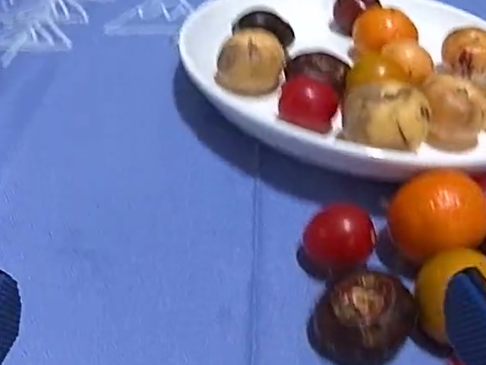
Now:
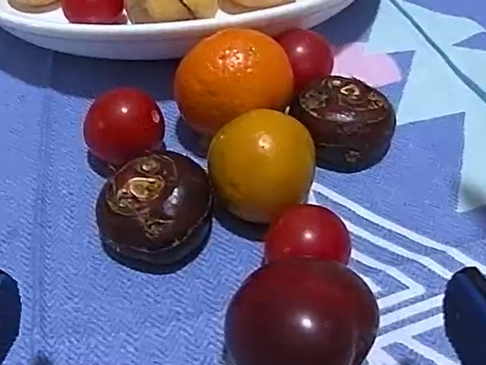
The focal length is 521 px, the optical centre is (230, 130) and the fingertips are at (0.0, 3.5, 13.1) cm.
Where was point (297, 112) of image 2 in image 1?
out of view
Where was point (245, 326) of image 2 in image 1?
out of view
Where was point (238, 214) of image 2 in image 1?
[431, 334]
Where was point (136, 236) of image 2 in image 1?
[353, 342]
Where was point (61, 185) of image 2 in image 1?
[271, 277]
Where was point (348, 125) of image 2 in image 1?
out of view
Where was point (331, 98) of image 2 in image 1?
out of view
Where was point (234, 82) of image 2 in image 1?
[446, 220]
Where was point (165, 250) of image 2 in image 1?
[376, 358]
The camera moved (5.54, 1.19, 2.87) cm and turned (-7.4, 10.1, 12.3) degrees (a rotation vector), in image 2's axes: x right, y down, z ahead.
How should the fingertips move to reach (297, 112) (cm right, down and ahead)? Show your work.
Match in image 1: out of view, so can't triangulate
Estimated depth ≈ 20.2 cm
Right of the camera = (x - centre x) · depth / focal length = (297 - 230) · 20.2 / 521 = 2.6 cm
Down from the camera = (y - centre y) · depth / focal length = (112 - 130) · 20.2 / 521 = -0.7 cm
From the fingertips = (right, down, depth) - fingertips = (2.6, -0.7, 20.2) - (0.0, 3.5, 13.1) = (2.6, -4.2, 7.1) cm
Between the fingers? no
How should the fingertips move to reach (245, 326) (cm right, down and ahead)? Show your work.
Match in image 1: out of view, so can't triangulate
Estimated depth ≈ 12.2 cm
Right of the camera ≈ 0.4 cm
Down from the camera ≈ 4.8 cm
From the fingertips = (right, down, depth) - fingertips = (0.4, 4.8, 12.2) - (0.0, 3.5, 13.1) = (0.4, 1.3, -0.9) cm
Between the fingers? maybe
